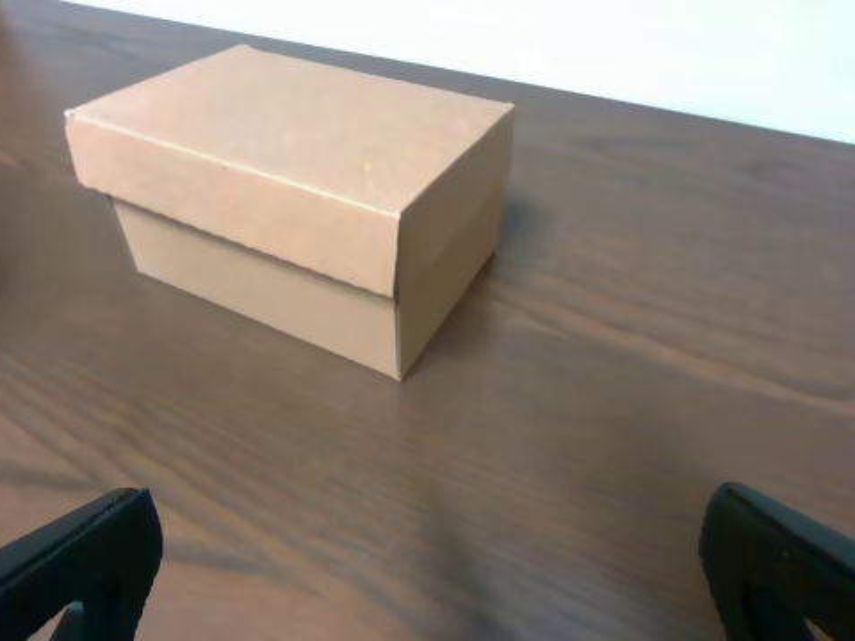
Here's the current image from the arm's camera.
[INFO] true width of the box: 156 mm.
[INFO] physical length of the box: 235 mm.
